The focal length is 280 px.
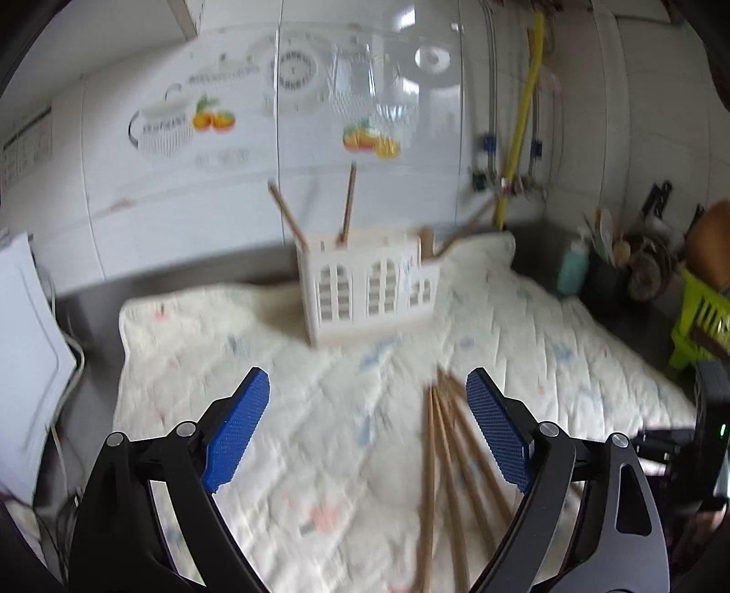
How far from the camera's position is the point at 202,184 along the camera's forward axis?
0.33 m

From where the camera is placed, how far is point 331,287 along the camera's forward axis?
33.3cm

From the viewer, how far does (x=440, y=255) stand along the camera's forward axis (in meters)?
0.38

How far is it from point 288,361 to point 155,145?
36.7cm

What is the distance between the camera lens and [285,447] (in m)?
0.24

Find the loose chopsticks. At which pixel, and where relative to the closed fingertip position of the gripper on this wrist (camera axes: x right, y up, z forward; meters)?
(431, 458), offset (0.060, -0.118, 0.097)

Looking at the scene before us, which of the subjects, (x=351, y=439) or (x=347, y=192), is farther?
(x=347, y=192)

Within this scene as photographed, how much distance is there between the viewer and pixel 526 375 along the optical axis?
317 millimetres

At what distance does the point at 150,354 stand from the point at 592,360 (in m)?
0.68

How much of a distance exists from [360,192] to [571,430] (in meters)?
0.45

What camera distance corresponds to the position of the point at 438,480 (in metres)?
0.21

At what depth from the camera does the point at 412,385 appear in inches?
12.40

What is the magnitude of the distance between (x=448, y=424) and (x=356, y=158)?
390 millimetres

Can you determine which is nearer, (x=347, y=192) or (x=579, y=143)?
(x=347, y=192)

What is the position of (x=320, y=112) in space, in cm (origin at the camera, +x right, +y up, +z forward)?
(-6.9, 27.0, 34.9)

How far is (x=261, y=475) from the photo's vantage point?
0.20 meters

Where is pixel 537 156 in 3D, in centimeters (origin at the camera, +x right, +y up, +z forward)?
(36.6, 29.9, 47.4)

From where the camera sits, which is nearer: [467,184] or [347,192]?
[347,192]
